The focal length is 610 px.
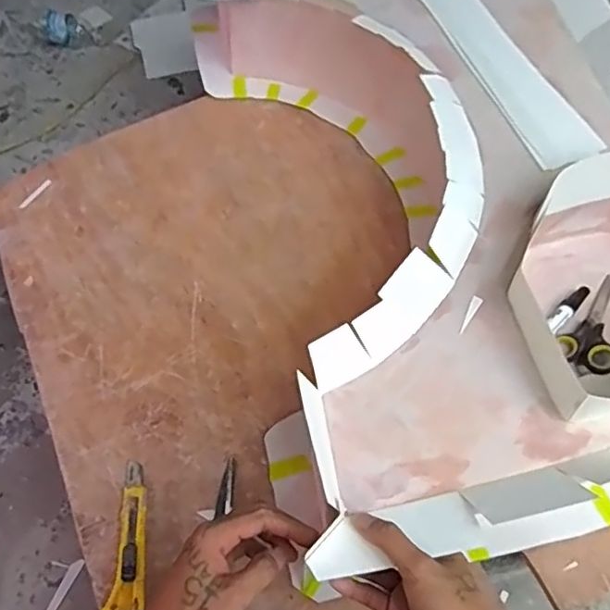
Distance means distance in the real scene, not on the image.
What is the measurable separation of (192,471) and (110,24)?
1.239m

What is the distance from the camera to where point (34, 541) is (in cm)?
80.4

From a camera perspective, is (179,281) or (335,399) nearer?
(335,399)

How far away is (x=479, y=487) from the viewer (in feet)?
1.581

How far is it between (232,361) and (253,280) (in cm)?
11.5

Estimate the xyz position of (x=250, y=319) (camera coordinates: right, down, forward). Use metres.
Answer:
(-0.068, 0.021, 0.739)

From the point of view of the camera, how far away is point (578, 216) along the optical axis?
707 mm

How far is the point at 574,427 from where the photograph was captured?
516 millimetres

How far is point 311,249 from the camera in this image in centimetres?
79.5

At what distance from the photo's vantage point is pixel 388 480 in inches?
18.92

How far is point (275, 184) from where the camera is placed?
2.800 feet

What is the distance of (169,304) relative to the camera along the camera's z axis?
0.743m

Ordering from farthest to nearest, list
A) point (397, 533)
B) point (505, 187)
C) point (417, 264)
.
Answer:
1. point (505, 187)
2. point (417, 264)
3. point (397, 533)

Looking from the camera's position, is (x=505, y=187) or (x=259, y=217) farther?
(x=259, y=217)

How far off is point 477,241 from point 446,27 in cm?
33.3

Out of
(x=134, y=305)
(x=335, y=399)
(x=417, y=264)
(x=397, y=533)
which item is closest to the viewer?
(x=397, y=533)

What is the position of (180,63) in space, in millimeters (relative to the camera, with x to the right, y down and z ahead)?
(-272, -503, 1360)

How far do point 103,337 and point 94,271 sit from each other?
0.327 feet

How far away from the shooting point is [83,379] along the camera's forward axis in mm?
683

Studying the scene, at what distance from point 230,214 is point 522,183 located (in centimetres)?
35.5

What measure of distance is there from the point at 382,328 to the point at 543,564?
281 millimetres

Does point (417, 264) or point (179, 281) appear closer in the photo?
point (417, 264)

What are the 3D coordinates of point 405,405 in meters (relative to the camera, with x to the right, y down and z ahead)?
(0.084, 0.089, 0.523)
